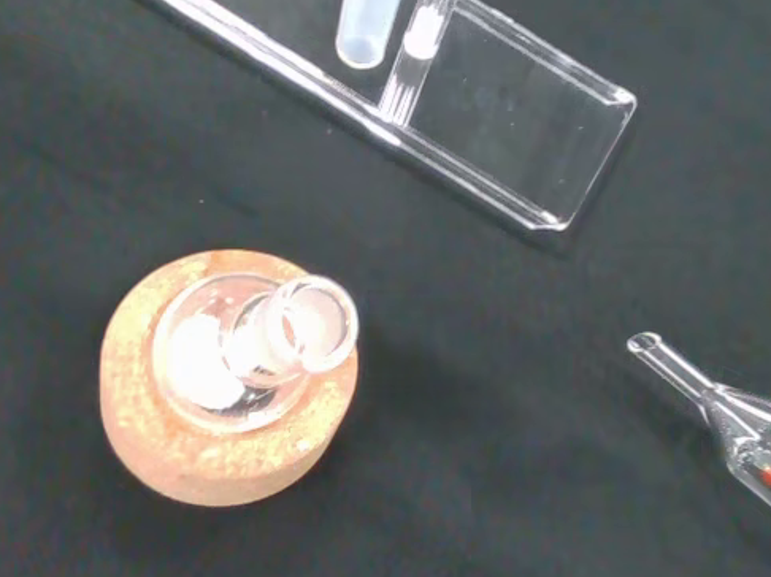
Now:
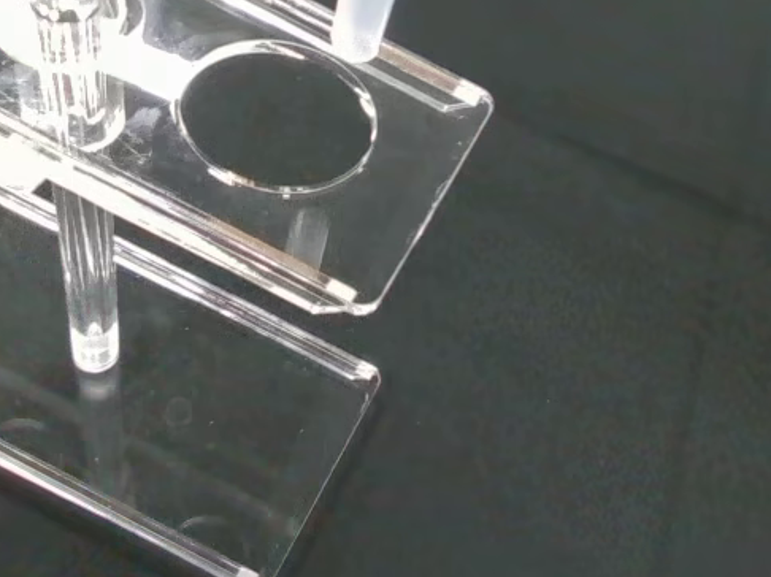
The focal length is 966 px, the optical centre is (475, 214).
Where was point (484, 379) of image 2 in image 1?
[715, 123]
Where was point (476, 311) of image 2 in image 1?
[706, 73]
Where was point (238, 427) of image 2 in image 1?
[528, 118]
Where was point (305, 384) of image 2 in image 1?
[576, 98]
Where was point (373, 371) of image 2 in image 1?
[629, 98]
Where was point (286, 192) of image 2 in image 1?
out of view
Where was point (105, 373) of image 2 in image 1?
[427, 60]
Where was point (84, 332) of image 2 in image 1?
[432, 6]
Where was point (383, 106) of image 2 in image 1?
out of view
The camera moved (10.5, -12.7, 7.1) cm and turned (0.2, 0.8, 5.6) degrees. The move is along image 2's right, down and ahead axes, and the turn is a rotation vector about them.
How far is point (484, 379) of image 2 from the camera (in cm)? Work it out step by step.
Same point in image 1: (715, 123)
Lens distortion: small
Without the rotation = (715, 123) rotated by (-0.2, -0.8, -5.6) degrees = (691, 104)
Disparity in y = 104 - 379 = -275 px
Pixels from centre = 104 - 214 = -110 px
Depth = (focal length * move down - pixels from centre * move ahead) / disparity = (966 * (-12.7) - (-110) * 7.1) / (-275) = (-12268.2 - (-781)) / (-275) = -11487.2 / (-275) = 41.8 cm
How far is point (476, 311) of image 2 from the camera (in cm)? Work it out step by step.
Same point in image 1: (706, 73)
Lens distortion: small
Without the rotation = (706, 73) rotated by (-0.2, -0.8, -5.6) degrees = (677, 56)
Disparity in y = 56 - 311 = -255 px
Pixels from centre = 56 - 214 = -158 px
Depth = (focal length * move down - pixels from centre * move ahead) / disparity = (966 * (-12.7) - (-158) * 7.1) / (-255) = (-12268.2 - (-1121.8)) / (-255) = -11146.4 / (-255) = 43.7 cm
